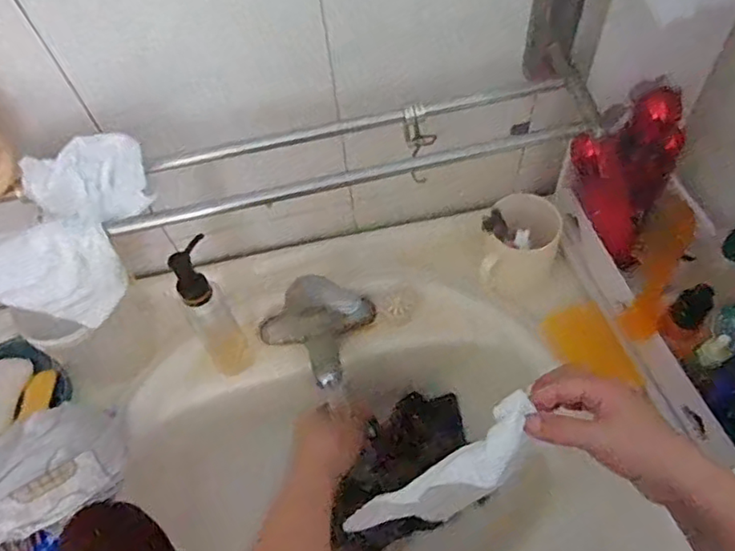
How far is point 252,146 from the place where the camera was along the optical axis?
1.760ft

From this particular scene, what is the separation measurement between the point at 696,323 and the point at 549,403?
195 mm

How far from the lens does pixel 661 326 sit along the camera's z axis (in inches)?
21.71

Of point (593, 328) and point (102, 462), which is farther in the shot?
point (593, 328)

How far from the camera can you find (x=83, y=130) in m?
0.519

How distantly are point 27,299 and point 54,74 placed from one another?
17.1 cm

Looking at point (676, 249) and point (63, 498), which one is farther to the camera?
point (676, 249)

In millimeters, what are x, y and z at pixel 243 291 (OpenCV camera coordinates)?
(-134, 19, 672)

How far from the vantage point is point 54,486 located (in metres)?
0.536

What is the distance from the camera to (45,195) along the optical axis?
488mm

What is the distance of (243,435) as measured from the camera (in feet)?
2.063

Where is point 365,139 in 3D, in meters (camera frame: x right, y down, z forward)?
(-0.001, -0.138, 0.615)

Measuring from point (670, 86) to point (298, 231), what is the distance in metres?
0.407

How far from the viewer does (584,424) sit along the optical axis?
0.412 m

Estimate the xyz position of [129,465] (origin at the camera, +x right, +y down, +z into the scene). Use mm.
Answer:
(-221, 179, 581)

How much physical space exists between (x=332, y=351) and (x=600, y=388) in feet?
0.901

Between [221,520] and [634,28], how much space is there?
60.2 cm

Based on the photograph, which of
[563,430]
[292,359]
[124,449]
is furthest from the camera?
[292,359]

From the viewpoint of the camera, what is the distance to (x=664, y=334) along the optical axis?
21.56 inches

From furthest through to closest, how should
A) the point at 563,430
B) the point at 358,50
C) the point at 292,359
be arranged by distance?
the point at 292,359
the point at 358,50
the point at 563,430

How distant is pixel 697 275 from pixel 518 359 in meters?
0.210

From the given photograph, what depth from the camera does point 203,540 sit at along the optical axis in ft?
1.903

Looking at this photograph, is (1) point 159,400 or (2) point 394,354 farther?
(2) point 394,354
